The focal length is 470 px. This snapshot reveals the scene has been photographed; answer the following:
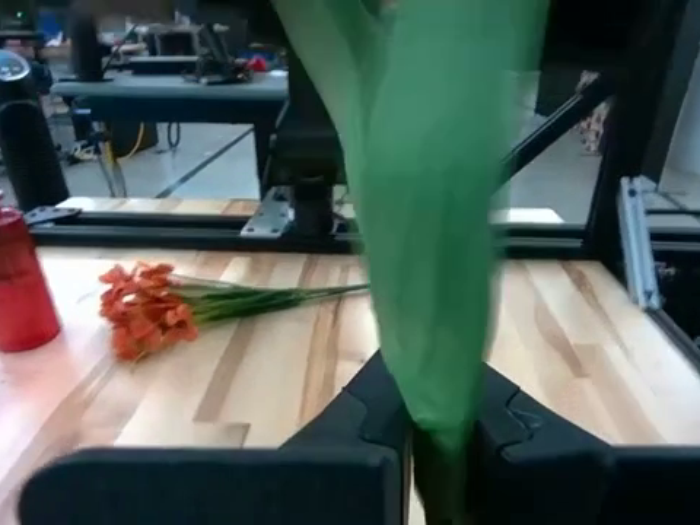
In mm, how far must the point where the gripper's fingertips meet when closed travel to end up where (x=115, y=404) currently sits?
325

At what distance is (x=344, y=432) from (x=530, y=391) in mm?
345

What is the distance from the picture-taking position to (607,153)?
523 mm

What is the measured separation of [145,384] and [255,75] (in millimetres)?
760

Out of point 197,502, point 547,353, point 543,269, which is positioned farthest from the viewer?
point 543,269

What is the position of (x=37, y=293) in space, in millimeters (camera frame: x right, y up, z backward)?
(-266, -27, -414)

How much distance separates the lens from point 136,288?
1.341 ft

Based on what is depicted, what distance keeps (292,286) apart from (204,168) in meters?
3.52

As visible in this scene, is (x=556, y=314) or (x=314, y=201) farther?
(x=314, y=201)

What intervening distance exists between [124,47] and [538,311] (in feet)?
3.09

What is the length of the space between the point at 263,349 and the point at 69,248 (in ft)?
1.10

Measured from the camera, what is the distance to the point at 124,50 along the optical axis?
96.0cm

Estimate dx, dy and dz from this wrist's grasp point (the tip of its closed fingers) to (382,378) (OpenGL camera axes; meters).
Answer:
(-0.010, 0.001, 0.029)

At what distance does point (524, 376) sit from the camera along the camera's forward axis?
38.0cm

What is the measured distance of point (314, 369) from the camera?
392 millimetres

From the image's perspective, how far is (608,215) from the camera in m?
0.54

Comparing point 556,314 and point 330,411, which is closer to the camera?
point 330,411

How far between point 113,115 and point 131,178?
288.6 centimetres

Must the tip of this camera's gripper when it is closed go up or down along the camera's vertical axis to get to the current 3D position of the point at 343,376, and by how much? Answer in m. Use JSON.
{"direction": "down", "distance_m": 0.073}

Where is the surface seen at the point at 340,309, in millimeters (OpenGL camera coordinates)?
(-9, -47, -474)

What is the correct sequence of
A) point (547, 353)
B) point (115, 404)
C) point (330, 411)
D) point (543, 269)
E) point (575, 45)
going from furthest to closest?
point (543, 269) → point (547, 353) → point (115, 404) → point (575, 45) → point (330, 411)

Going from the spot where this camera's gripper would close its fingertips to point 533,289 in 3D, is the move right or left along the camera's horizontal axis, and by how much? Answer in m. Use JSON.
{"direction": "right", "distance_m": 0.186}

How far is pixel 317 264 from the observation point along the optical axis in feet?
1.85

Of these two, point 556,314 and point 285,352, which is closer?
point 285,352

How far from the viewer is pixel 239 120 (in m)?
0.86

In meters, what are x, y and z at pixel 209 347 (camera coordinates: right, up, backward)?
(-0.123, -0.075, -0.420)

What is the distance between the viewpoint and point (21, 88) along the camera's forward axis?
4.164 ft
